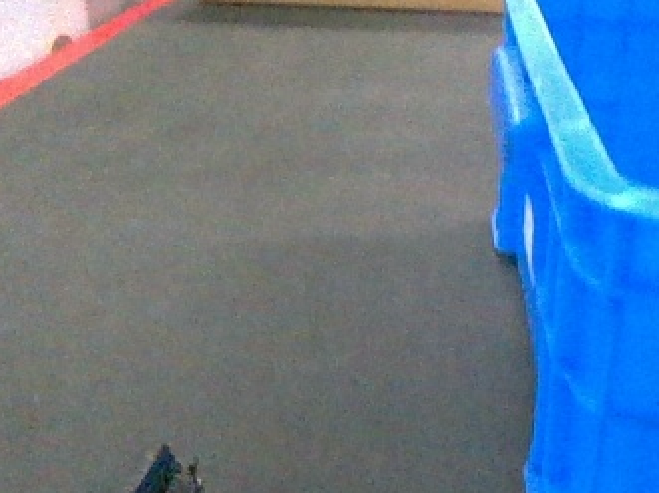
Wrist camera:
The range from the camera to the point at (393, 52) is 98.4 cm.
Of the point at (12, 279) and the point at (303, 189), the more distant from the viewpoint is the point at (303, 189).
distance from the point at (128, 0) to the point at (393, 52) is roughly 46.9 cm
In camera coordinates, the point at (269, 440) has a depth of 38.0 cm.
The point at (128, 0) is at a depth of 125.3 cm.
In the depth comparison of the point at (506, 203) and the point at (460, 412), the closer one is the point at (460, 412).
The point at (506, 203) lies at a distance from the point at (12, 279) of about 30.9 cm.
